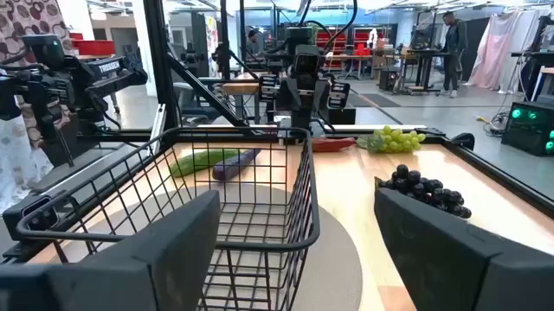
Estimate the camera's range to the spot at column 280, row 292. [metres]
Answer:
The camera is 0.293 m from the spot at column 280, row 292.
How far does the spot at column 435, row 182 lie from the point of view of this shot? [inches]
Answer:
16.9 in or so.
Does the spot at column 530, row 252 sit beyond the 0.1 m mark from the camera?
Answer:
no
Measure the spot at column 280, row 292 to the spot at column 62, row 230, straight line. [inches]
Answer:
About 13.4 in.
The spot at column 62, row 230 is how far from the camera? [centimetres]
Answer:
Depth: 40.5 cm.
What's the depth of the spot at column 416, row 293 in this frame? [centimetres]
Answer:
I'd estimate 8.2 cm.
